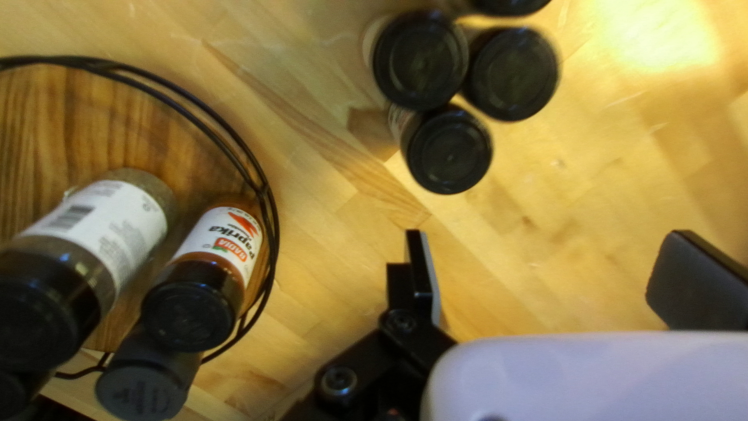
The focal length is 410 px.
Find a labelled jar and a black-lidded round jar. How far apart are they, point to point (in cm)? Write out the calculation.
Labelled jar: pixel (74, 257), depth ≈ 18.4 cm
Black-lidded round jar: pixel (512, 73), depth ≈ 19.0 cm
Gap across the image ≈ 21.7 cm
Depth gap = 19.0 − 18.4 = 0.6 cm
Straight-line distance = √(gap across the image² + depth gap²) = √(21.7² + 0.6²) = 21.7 cm
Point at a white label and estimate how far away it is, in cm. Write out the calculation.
Location: (224, 236)
Edges: (193, 228), (257, 254)
Span in the image = √((257 − 193)² + (254 − 228)²) = 69 px
Actual span ≈ 4.0 cm
Distance = focal length × actual span / span in the image = 410 × 4.0 / 69 = 23.8 cm
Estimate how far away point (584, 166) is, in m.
0.331
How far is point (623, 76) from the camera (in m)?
0.303
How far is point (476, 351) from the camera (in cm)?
7.9
